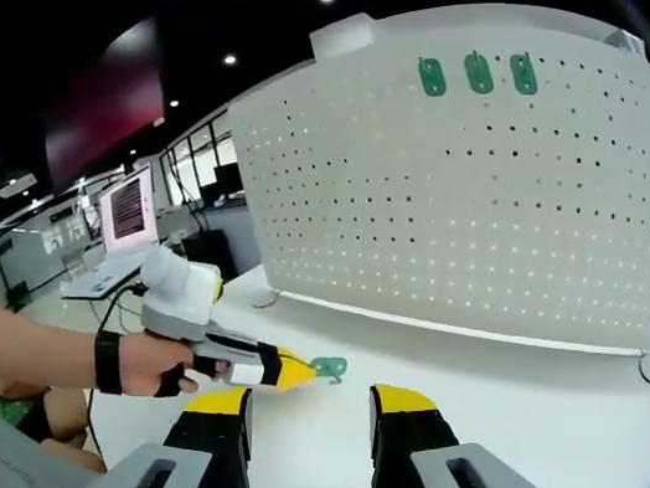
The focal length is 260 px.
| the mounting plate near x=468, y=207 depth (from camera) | 25.6 cm |
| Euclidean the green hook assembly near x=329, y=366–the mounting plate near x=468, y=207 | 23.7 cm |
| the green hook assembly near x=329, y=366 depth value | 27.7 cm |
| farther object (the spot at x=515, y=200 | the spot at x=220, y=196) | the spot at x=220, y=196 |
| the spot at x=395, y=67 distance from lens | 23.9 cm |
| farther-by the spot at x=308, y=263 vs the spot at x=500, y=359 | 18.7 cm |
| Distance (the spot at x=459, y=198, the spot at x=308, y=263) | 26.0 cm |
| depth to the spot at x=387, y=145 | 28.5 cm |
